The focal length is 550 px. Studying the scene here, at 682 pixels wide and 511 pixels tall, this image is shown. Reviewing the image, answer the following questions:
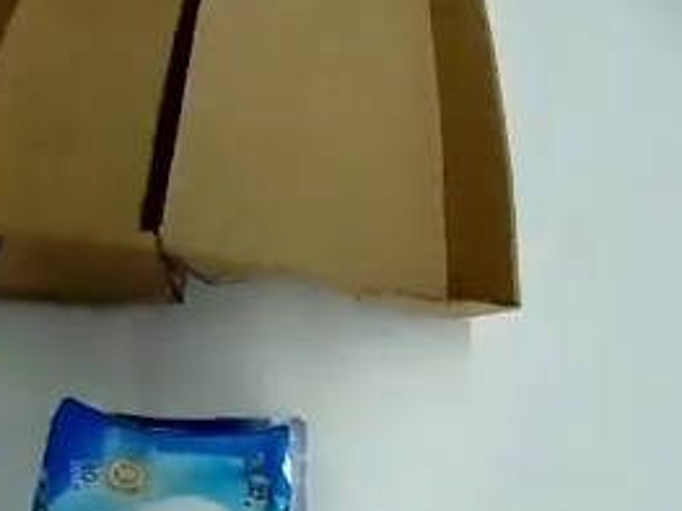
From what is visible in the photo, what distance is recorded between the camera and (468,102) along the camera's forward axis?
297 mm

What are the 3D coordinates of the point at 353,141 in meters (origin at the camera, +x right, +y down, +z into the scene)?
(0.006, -0.054, 0.255)

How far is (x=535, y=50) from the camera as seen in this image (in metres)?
0.357

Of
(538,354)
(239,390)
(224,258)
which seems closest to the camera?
(224,258)

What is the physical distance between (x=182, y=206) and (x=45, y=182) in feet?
0.452

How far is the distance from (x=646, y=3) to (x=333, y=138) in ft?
1.246

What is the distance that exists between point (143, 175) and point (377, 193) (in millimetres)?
125

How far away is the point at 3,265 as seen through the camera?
7.86 inches

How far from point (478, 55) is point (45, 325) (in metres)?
0.280

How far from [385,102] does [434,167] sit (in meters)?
0.045

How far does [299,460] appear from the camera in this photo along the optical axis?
0.239 meters

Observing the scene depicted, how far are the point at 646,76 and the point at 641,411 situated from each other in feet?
0.858

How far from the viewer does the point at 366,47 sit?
280 millimetres

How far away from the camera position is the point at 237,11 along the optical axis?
22.6 cm

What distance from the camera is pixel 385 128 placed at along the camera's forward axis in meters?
0.274

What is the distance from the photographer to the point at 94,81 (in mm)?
295

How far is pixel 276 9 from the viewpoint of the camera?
243mm

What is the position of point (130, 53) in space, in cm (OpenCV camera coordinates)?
(-12.7, -12.9, 30.5)

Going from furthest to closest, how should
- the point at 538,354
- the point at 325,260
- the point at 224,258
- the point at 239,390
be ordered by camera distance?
the point at 538,354 > the point at 239,390 > the point at 325,260 > the point at 224,258

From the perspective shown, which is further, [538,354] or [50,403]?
[538,354]

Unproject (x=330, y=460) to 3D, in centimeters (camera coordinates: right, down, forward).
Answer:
(-0.4, 9.8, 24.9)

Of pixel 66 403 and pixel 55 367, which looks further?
pixel 55 367
